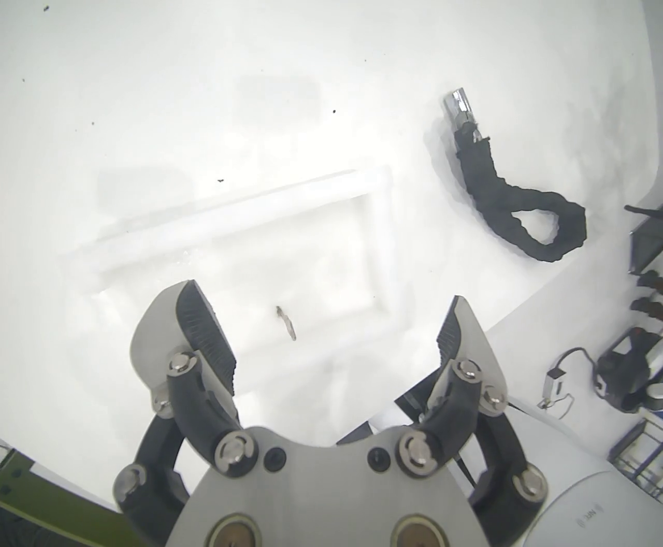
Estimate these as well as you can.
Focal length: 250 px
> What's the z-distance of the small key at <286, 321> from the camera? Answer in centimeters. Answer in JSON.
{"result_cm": 24.7}
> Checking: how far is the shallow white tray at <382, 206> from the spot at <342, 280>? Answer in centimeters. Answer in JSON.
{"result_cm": 8.1}
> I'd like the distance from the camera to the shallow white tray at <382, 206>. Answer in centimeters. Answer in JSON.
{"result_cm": 22.9}
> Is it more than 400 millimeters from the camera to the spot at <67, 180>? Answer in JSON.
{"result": false}
